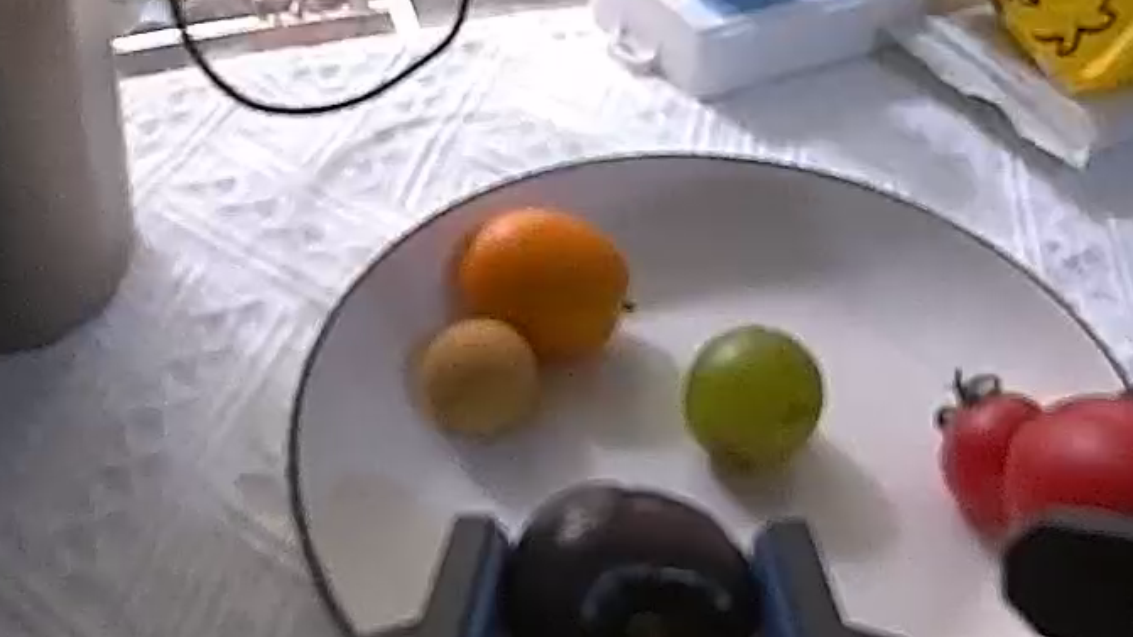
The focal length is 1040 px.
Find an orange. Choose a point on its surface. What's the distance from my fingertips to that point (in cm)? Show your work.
Where the fingertips would meet: pixel (618, 566), depth ≈ 13.1 cm
Orange: pixel (549, 276), depth ≈ 22.2 cm
Forward = object depth - fingertip depth = 22.2 - 13.1 = 9.1 cm
Right of the fingertips ≈ -1.5 cm
Down from the fingertips ≈ -3.9 cm
Straight-line distance = sqrt(forward^2 + right^2 + down^2) = sqrt(9.1^2 + (-1.5)^2 + (-3.9)^2) = 10.0 cm
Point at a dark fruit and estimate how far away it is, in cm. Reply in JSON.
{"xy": [615, 573], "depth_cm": 10.8}
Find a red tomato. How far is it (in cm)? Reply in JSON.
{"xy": [1132, 458], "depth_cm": 12.2}
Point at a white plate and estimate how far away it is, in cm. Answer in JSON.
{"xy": [897, 298], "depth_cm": 25.1}
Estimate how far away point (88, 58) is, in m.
0.20
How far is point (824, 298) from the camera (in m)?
0.26
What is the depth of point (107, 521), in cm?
19.5
